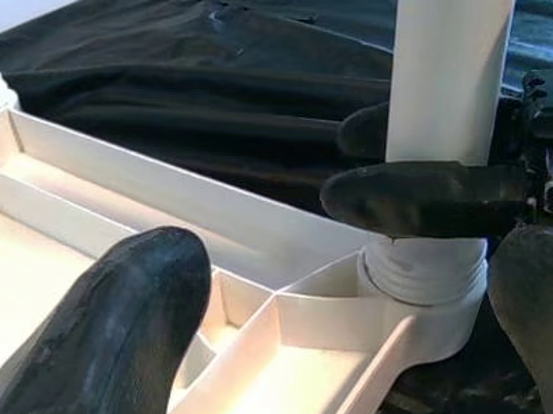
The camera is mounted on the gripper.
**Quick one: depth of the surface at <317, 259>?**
Approx. 25.5 cm.

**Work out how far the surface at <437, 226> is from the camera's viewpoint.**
Approx. 17.4 cm.

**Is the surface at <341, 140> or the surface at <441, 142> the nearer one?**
The surface at <441, 142>.

